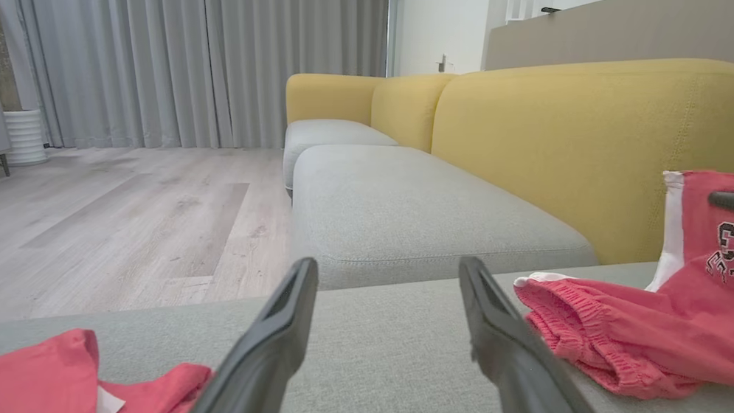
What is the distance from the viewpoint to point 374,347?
0.950 feet

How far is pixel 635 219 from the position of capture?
0.64 metres

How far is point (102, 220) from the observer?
158.5 centimetres

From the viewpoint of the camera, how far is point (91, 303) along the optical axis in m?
0.98

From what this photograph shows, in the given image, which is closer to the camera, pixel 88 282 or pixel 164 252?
pixel 88 282

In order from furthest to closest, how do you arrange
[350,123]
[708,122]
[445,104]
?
[350,123] > [445,104] > [708,122]

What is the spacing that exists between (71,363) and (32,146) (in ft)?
10.15

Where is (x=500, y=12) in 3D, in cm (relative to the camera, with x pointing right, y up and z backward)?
(62.8, 90.7, -172.7)

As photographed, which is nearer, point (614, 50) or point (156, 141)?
point (614, 50)

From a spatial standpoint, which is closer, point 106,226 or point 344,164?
point 344,164

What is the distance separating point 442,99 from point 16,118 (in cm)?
266.5

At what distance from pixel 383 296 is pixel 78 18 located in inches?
146.52

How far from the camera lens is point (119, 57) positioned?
3.04 m

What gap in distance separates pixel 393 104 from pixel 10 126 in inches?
95.32

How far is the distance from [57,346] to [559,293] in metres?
0.34

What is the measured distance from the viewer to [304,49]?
130.99 inches

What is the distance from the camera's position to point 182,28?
10.149 feet

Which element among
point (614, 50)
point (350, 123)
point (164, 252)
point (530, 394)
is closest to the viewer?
point (530, 394)

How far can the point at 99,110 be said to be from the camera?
3108 mm

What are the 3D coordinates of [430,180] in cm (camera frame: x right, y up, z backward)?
(16.2, 6.5, -91.7)

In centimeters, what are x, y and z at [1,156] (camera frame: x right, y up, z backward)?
(-217.6, 29.9, -219.8)

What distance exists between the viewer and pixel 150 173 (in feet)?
7.76

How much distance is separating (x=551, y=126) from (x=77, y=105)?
3.61 m
